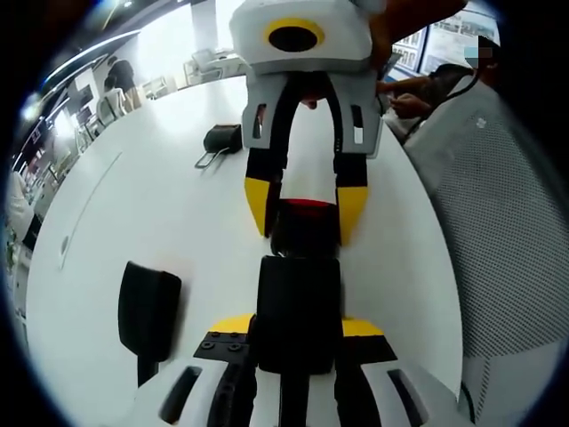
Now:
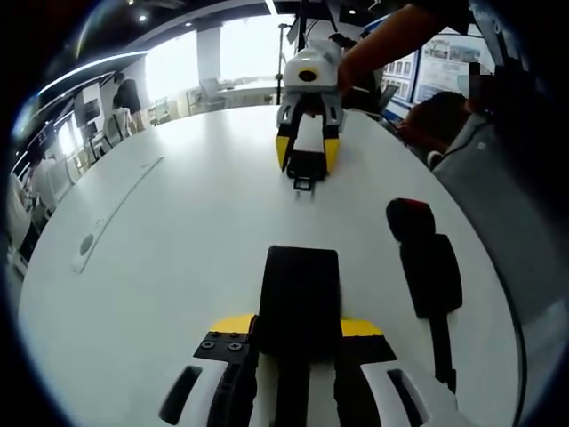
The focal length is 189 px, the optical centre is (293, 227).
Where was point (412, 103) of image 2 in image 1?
[418, 73]
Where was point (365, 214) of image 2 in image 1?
hidden
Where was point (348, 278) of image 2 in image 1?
[206, 288]
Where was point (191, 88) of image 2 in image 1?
[187, 59]
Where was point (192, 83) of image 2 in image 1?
[188, 54]
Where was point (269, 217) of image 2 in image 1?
[165, 211]
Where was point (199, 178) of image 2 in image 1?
[136, 169]
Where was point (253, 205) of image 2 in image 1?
[160, 197]
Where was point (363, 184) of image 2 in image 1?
hidden
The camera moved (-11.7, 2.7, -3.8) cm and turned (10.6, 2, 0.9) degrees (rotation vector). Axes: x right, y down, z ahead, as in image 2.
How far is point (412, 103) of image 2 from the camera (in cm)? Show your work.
In image 1: (418, 73)
Lens distortion: too large to triangulate
Estimated depth ≈ 151.2 cm
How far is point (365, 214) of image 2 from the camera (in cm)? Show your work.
In image 1: hidden, so can't triangulate
Estimated depth ≈ 20.8 cm
